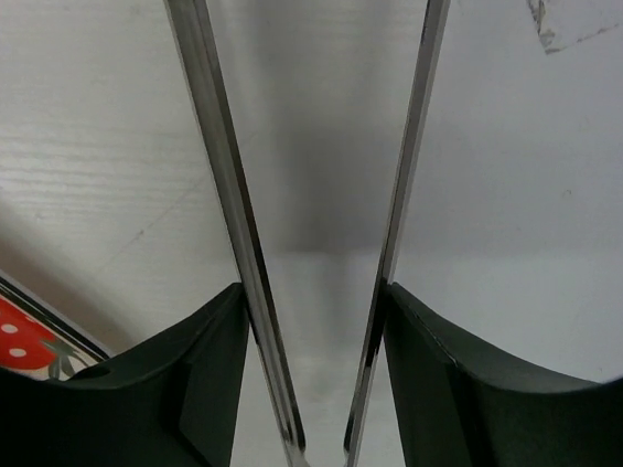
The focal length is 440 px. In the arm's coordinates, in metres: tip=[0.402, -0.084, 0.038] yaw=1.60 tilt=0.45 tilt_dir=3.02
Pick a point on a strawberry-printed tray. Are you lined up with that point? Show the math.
Strawberry-printed tray: at (8, 328)
Going straight down, the gripper lands at: (311, 242)
Gap right in the image ≈ -0.124 m
Gap up in the image ≈ -0.031 m
Image right, in the arm's axes = (cos(yaw), sin(yaw)) = (cos(1.60), sin(1.60)) = (-0.029, 1.000)
Image up, in the arm's axes = (-sin(yaw), cos(yaw)) = (-1.000, -0.029)
Move = gap right · image right + gap up · image up = -0.124 · (-0.029, 1.000) + (-0.031) · (-1.000, -0.029) = (0.035, -0.123) m
New position = tip + move = (0.402, -0.084) + (0.035, -0.123) = (0.437, -0.207) m
Distance to move = √(0.035² + (-0.123)²) = 0.128 m
Lined up (within 0.02 m)? 0.128 ≥ 0.02, so no
